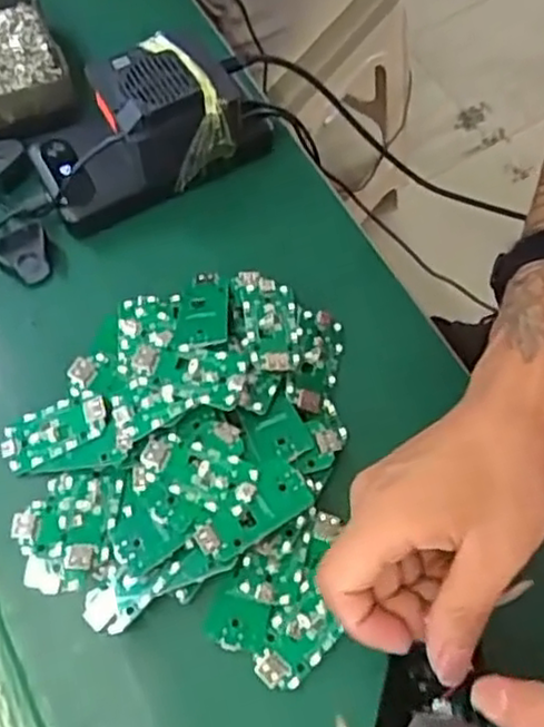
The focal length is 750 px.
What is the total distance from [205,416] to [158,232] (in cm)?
14.8

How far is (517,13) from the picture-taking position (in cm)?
148.0

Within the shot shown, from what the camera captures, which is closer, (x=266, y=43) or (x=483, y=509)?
(x=483, y=509)

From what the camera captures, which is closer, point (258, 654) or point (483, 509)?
point (483, 509)

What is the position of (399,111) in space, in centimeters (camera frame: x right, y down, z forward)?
(18.2, -35.8, 104.4)

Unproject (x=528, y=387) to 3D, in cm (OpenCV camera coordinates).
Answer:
(11.2, 1.0, 32.8)

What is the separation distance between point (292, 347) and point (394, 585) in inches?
6.30

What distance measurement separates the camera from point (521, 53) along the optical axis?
56.63 inches

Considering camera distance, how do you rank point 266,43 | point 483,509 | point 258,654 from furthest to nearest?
point 266,43 → point 258,654 → point 483,509

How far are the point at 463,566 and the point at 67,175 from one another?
33.2cm

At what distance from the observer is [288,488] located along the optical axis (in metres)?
0.410

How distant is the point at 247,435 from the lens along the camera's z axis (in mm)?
423

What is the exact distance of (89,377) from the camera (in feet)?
1.437

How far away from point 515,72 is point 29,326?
125.1 centimetres

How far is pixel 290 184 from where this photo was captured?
0.525 m

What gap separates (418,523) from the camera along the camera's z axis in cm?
30.8

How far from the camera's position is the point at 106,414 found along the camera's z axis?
1.390 ft

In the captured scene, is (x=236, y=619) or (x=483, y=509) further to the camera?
(x=236, y=619)

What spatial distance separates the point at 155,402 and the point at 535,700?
0.770 feet

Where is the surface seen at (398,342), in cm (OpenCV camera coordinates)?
(9.0, -1.5, 53.2)

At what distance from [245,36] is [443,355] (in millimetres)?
423

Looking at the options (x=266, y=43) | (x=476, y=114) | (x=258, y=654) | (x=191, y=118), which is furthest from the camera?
(x=476, y=114)

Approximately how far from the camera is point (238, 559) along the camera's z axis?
1.319 ft
